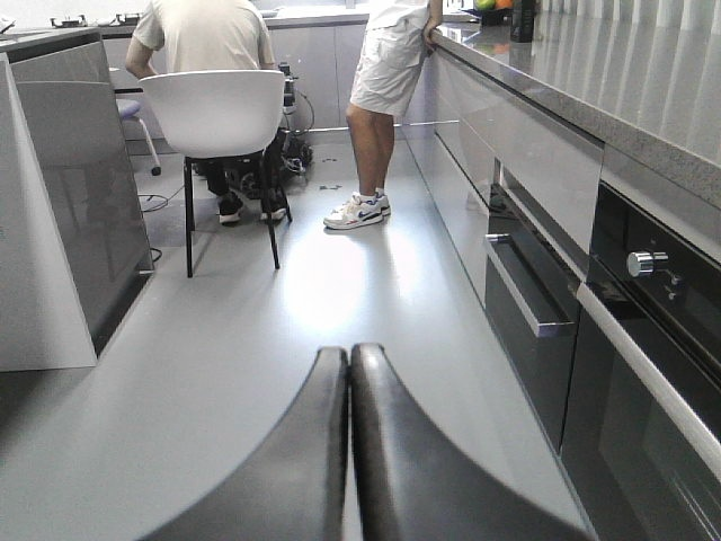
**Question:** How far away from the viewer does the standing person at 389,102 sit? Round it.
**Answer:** Close to 8 ft.

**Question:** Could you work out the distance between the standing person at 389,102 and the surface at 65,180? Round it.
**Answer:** About 4 ft, straight-line.

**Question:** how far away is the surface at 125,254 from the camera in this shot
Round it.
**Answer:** It's 7 ft away.

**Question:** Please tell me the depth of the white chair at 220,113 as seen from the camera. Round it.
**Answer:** Approximately 7 ft.

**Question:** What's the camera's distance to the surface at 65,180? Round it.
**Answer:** It's roughly 5 ft from the lens.

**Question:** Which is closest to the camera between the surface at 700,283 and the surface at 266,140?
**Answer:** The surface at 700,283 is the nearer one.

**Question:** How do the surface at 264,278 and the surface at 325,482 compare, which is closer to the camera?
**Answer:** I'd say the surface at 325,482.

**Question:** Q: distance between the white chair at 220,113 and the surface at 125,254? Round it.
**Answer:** The distance is about 2 ft.

